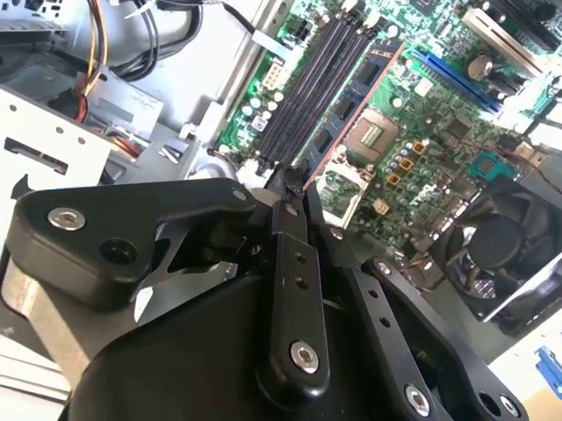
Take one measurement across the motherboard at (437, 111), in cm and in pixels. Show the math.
True size ~ 24.4 cm
Edges: (283, 26), (529, 162)
Size in pixels = sqrt((529 - 283)**2 + (162 - 26)**2) = 281 px
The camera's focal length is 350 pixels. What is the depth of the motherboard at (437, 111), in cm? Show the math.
Distance from the camera = focal length * true size / size in pixels = 350 * 24.4 / 281 = 30.4 cm
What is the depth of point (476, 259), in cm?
27.5
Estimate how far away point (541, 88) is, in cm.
30.7
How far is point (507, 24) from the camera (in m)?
0.274
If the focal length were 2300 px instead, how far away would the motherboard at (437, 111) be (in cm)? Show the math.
Distance from the camera = focal length * true size / size in pixels = 2300 * 24.4 / 281 = 199.7 cm
